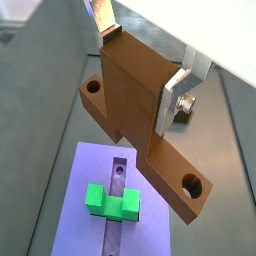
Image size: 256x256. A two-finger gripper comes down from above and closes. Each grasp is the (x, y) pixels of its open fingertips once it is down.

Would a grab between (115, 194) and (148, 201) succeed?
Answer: Yes

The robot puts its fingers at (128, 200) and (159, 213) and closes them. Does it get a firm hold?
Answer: No

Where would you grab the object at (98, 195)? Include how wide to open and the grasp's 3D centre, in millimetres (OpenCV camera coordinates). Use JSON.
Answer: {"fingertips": [[103, 229], [108, 178]], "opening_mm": 77, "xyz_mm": [-39, 112, 320]}

